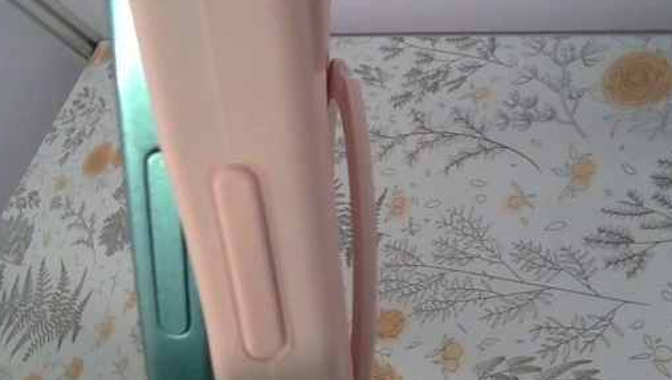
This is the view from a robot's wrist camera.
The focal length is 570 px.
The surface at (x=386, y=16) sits 45.8 centimeters from the camera.
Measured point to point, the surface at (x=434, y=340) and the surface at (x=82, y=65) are 62.4 centimeters apart.
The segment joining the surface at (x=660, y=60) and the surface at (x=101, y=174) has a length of 49.3 centimeters.
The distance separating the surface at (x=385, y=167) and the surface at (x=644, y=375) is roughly 20.8 centimeters.
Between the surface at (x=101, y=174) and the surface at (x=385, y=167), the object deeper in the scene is the surface at (x=101, y=174).
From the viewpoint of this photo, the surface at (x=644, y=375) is 26.8 centimeters away.
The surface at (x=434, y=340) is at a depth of 32.7 centimeters.
